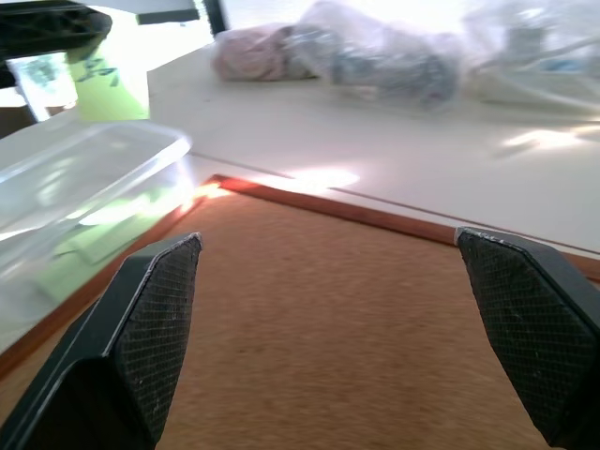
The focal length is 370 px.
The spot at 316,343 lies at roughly 21.0 centimetres from the camera.
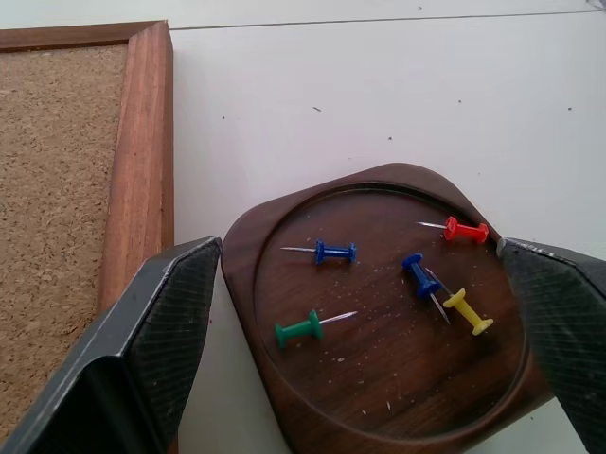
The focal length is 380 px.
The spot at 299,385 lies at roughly 10.3 centimetres from the camera.
